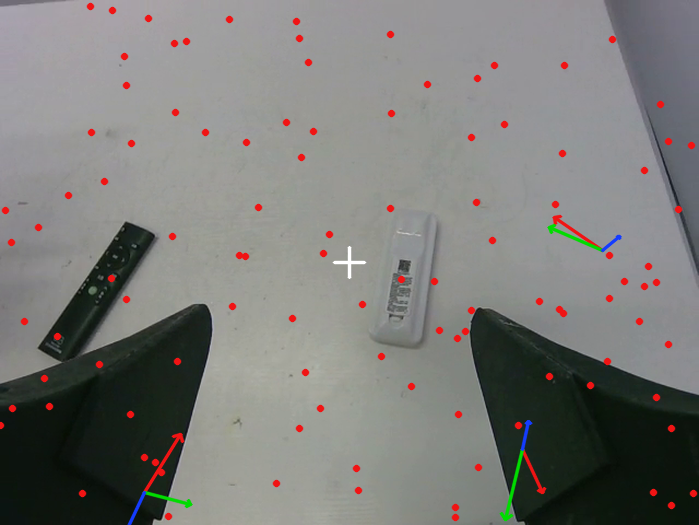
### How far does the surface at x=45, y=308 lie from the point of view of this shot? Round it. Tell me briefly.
Depth: 0.44 m.

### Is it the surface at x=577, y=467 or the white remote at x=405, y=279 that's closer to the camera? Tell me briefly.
The surface at x=577, y=467 is nearer.

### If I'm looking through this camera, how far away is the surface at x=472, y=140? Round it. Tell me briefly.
The surface at x=472, y=140 sits about 0.46 m away.

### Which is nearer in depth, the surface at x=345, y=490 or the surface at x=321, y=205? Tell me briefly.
Going with the surface at x=345, y=490.

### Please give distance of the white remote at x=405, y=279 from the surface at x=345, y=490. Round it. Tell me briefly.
~0.18 m

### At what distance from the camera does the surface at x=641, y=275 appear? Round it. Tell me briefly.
Depth: 0.39 m.

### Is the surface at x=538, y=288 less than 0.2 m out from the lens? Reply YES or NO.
NO

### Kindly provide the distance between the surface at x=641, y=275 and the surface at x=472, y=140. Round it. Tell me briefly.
Close to 0.21 m.

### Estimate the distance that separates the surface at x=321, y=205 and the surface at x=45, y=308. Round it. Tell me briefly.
Straight line: 0.30 m.

